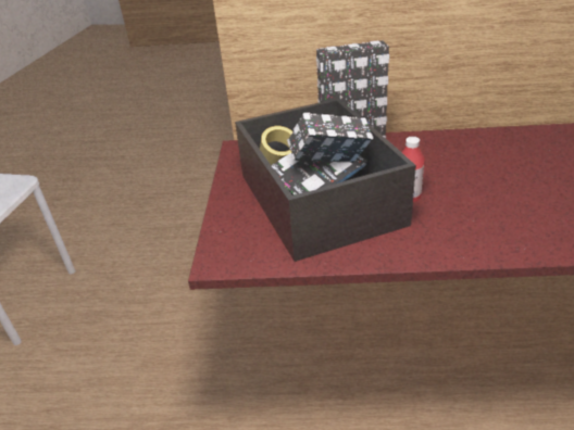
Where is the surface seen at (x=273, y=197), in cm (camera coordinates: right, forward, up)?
(-3.1, 120.9, 4.1)

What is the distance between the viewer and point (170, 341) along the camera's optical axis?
1.892 metres

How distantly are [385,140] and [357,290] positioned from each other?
35.47 inches

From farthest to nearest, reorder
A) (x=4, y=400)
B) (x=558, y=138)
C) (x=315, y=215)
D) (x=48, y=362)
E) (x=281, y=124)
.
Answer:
(x=48, y=362), (x=4, y=400), (x=558, y=138), (x=281, y=124), (x=315, y=215)

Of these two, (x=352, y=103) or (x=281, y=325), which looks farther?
(x=281, y=325)

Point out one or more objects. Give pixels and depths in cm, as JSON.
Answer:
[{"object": "box", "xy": [328, 138], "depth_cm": 119.9}]

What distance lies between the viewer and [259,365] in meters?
1.778

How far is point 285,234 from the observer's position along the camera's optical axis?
3.923 ft

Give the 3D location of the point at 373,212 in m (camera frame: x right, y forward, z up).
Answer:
(0.195, 1.191, 0.006)

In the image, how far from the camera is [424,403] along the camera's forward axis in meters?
1.614

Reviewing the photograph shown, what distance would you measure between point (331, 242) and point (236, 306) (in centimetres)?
90.6

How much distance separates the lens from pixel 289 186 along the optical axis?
50.24 inches

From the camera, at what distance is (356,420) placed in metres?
1.585

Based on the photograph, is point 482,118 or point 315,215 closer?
point 315,215

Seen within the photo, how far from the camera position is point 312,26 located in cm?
172.1

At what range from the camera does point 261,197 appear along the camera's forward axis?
1332 mm

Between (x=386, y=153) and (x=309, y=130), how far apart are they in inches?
8.18

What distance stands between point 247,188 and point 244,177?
0.050 meters
